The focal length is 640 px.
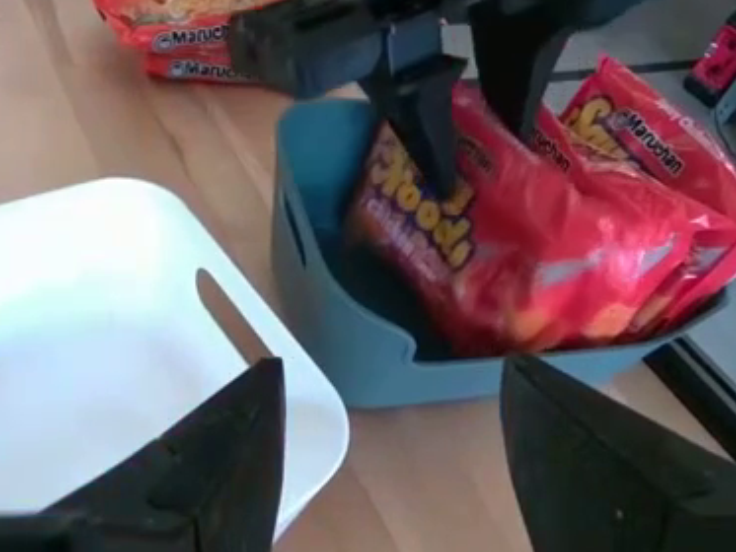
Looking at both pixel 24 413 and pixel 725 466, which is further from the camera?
pixel 24 413

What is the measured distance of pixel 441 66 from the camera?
9.60 inches

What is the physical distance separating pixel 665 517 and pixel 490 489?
0.769ft

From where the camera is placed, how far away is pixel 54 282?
0.246 metres

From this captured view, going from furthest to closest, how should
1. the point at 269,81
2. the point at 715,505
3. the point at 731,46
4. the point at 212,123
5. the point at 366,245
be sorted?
the point at 731,46
the point at 212,123
the point at 366,245
the point at 269,81
the point at 715,505

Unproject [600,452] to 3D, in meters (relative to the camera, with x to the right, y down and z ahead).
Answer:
(0.027, 0.020, 0.076)

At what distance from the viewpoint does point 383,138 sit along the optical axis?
12.49 inches

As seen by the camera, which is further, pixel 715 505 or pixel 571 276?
pixel 571 276

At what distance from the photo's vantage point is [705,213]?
273 mm

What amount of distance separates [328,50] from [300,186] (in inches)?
5.16

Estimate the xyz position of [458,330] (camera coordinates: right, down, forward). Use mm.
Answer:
(42, 25, 305)

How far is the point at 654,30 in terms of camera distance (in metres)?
3.255

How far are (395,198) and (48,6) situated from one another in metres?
0.320

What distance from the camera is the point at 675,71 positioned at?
9.873 feet

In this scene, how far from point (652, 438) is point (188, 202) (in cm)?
31.5

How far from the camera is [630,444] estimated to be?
0.250 ft

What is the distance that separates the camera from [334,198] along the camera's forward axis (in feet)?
1.118
